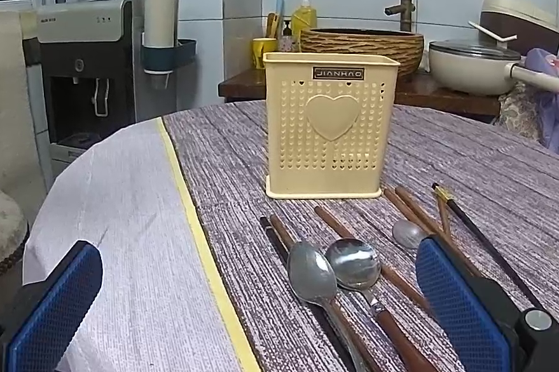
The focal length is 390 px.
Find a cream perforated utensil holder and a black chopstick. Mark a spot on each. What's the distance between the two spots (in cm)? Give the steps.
Cream perforated utensil holder: pixel (328, 102), depth: about 38.9 cm
Black chopstick: pixel (455, 208), depth: about 36.9 cm
Difference in the image plane: about 17.7 cm
Depth difference = 38.9 - 36.9 = 2.0 cm
Straight-line distance = sqrt(difference in the image plane^2 + depth difference^2) = sqrt(17.7^2 + 2.0^2) = 17.8 cm
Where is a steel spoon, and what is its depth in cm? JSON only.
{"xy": [353, 259], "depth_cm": 28.3}
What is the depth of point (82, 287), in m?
0.091
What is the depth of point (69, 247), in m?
0.319
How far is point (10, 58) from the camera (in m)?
0.901
